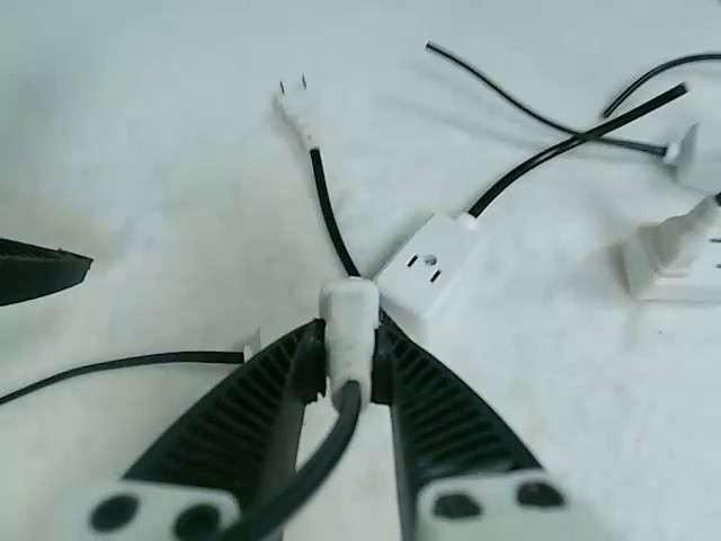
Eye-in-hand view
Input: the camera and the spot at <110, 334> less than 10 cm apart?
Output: No.
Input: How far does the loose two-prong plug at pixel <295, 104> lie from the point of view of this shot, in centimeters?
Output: 30.5 cm.
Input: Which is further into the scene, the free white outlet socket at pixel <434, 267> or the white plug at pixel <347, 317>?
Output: The free white outlet socket.
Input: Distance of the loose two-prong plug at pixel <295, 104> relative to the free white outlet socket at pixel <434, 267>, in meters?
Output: 0.141 m.
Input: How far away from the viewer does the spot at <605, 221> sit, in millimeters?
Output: 251 mm.
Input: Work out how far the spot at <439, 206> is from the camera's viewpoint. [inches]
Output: 10.4 in.
